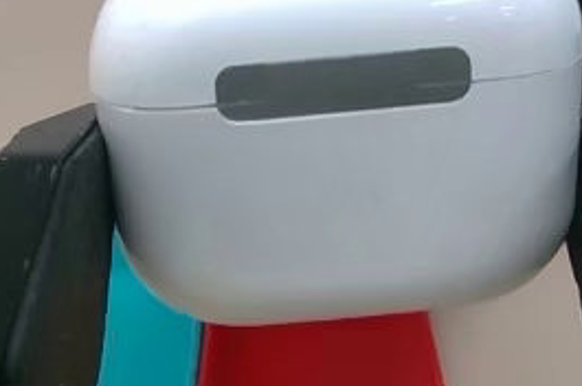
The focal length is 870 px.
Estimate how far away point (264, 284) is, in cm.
9.0
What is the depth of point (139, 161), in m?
0.088
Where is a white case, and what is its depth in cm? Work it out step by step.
Pixel: (337, 108)
Opposite edges: (109, 140), (578, 102)
Apparent span = √((578 - 109)² + (140 - 102)²) = 471 px
Real span ≈ 4.7 cm
Distance from the camera = focal length · real span / apparent span = 870 · 4.7 / 471 = 8.7 cm
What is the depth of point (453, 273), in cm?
8.6
